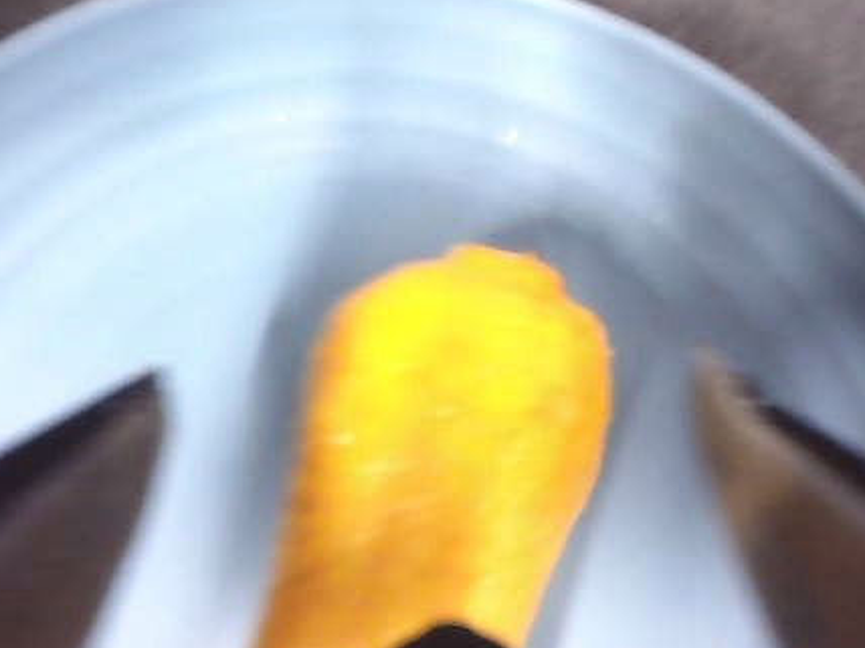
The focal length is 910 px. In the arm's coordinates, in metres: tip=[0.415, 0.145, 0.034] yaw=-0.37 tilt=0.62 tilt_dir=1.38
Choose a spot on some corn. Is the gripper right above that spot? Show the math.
Corn: pixel (451, 479)
Where the gripper would land: (435, 391)
Gap right in the image: about 0.004 m
Gap up in the image: about -0.011 m
Image right, in the arm's axes = (cos(yaw), sin(yaw)) = (cos(-0.37), sin(-0.37)) = (0.932, -0.362)
Image up, in the arm's axes = (-sin(yaw), cos(yaw)) = (0.362, 0.932)
Move = gap right * image right + gap up * image up = 0.004 * (0.932, -0.362) + (-0.011) * (0.362, 0.932) = (0.000, -0.012) m
Goal = tip + move = (0.415, 0.145) + (0.000, -0.012) = (0.415, 0.133) m
Length of the move = sqrt(0.000^2 + (-0.012)^2) = 0.012 m
Lined up (within 0.02 m)? 0.012 < 0.02, so yes
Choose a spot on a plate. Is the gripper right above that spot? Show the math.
Plate: pixel (279, 136)
Where the gripper would land: (435, 391)
Gap right in the image: about -0.027 m
Gap up in the image: about 0.041 m
Image right, in the arm's axes = (cos(yaw), sin(yaw)) = (cos(-0.37), sin(-0.37)) = (0.932, -0.362)
Image up, in the arm's axes = (-sin(yaw), cos(yaw)) = (0.362, 0.932)
Move = gap right * image right + gap up * image up = -0.027 * (0.932, -0.362) + 0.041 * (0.362, 0.932) = (-0.010, 0.048) m
Goal = tip + move = (0.415, 0.145) + (-0.010, 0.048) = (0.405, 0.193) m
Length of the move = sqrt((-0.010)^2 + 0.048^2) = 0.049 m
Lined up (within 0.02 m)? 0.049 >= 0.02, so no
